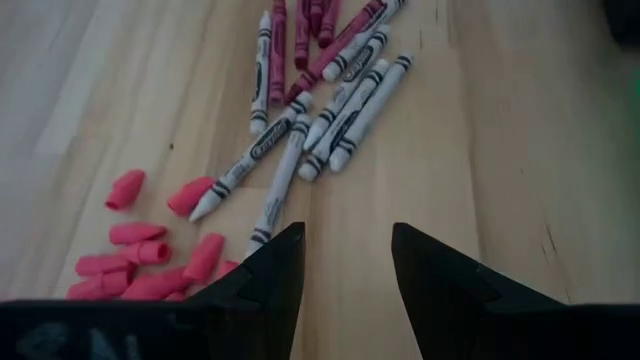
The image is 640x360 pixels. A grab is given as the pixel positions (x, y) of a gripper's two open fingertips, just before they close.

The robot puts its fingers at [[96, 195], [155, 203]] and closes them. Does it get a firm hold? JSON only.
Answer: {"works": true}

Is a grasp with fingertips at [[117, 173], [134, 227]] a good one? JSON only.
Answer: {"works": false, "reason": "slips"}

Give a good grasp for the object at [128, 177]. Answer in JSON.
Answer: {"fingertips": [[93, 191], [162, 198]]}

